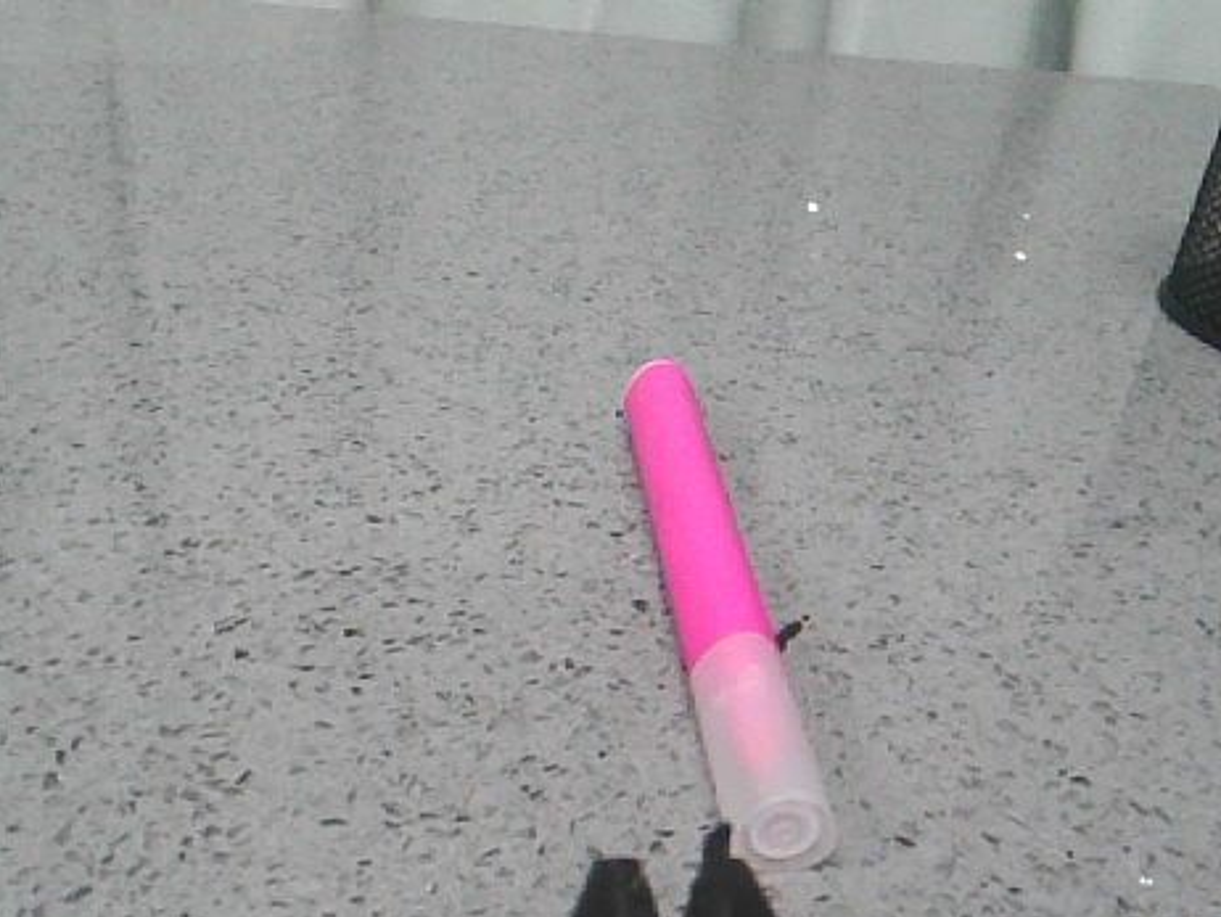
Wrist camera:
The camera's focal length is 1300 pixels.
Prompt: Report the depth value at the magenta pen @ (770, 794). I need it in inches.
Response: 7.3 in

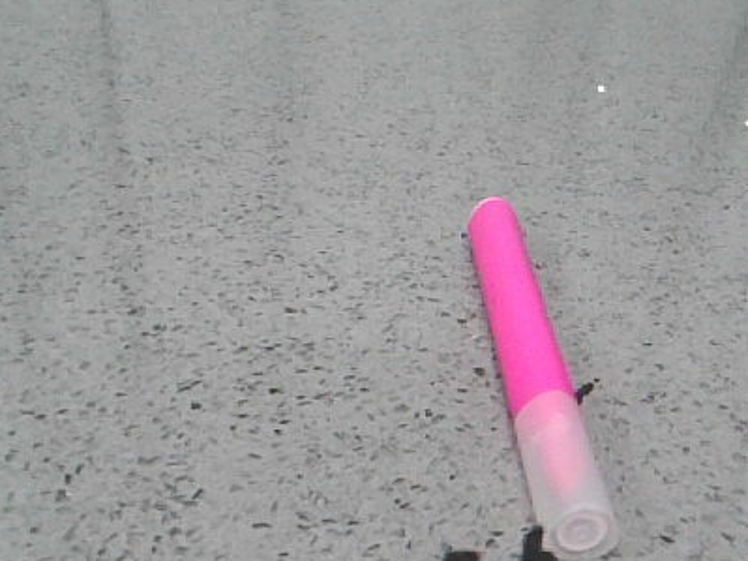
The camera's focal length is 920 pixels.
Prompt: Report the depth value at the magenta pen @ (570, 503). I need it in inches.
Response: 7.3 in

